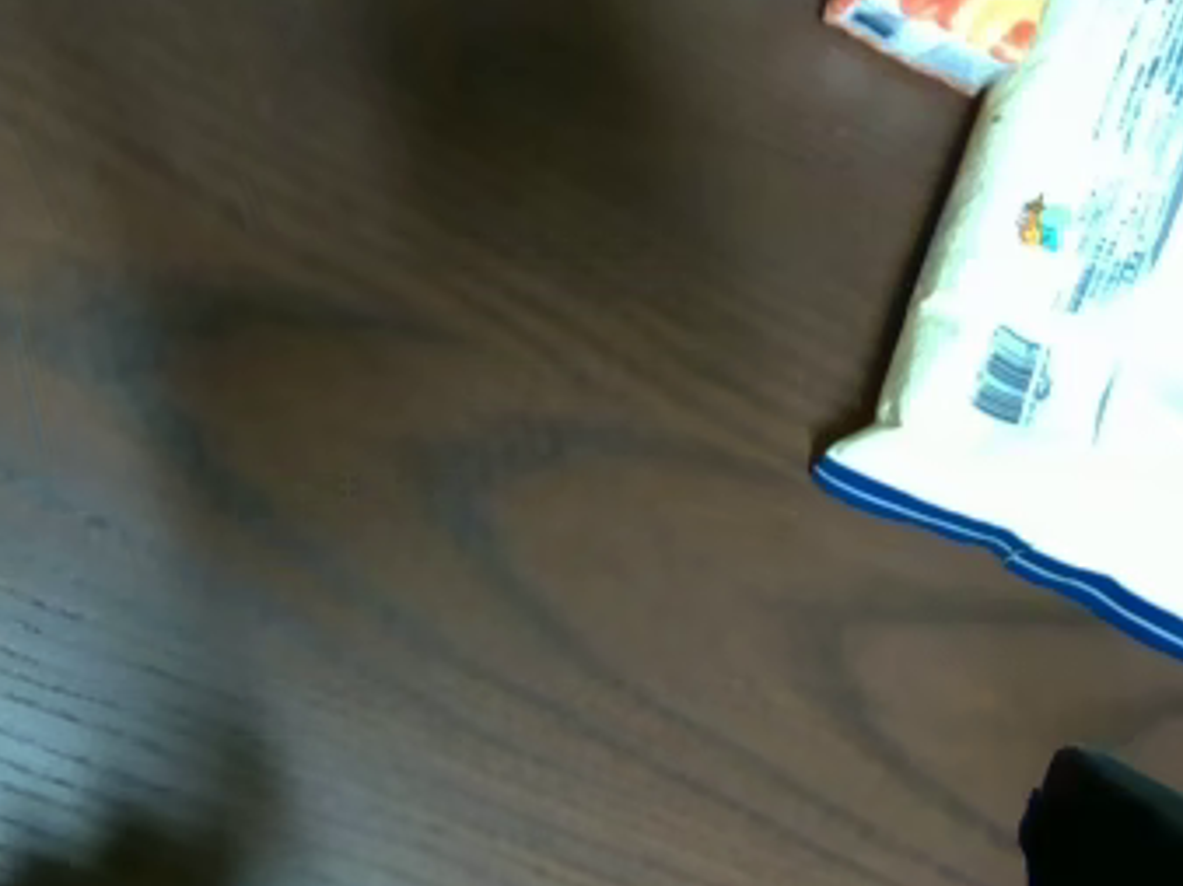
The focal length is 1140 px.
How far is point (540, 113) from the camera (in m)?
0.300
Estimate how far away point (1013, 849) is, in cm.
32.4
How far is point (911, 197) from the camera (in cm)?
32.7
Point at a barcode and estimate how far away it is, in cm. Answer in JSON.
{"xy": [1009, 383], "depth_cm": 29.5}
